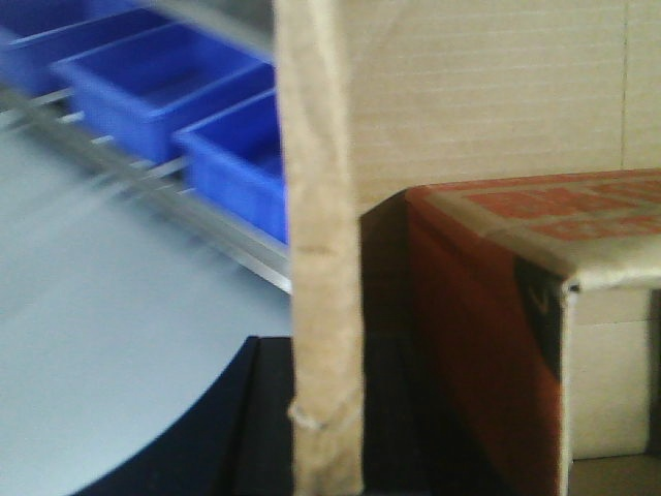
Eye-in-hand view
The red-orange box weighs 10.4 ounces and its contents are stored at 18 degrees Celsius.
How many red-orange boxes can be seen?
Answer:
Just one.
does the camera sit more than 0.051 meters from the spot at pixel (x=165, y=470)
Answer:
Yes.
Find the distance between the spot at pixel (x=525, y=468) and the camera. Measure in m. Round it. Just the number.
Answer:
0.13
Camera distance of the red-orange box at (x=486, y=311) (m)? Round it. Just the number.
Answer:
0.11
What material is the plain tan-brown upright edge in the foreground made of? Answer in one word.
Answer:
Cardboard
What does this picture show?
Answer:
A close view of an open cardboard box with a red-orange box inside it, and blurry blue bins in a row beyond a grey surface.
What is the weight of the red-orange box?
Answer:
The red-orange box weighs 10.4 ounces.
